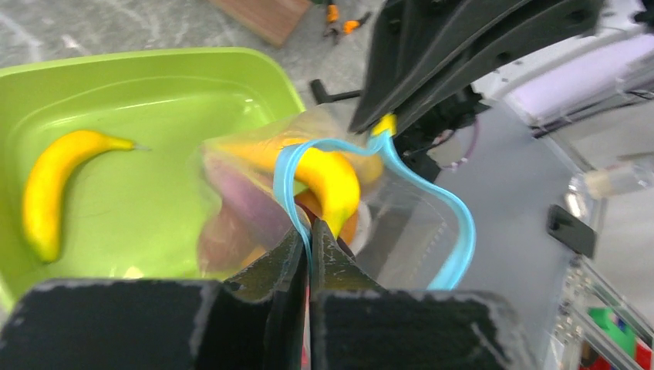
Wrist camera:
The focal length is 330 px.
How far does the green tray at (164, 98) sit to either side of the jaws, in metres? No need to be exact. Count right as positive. -0.22
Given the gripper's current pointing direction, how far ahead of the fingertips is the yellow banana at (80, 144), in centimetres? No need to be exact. 19
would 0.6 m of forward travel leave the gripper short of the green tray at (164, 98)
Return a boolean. False
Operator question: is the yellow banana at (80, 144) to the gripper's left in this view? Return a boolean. True
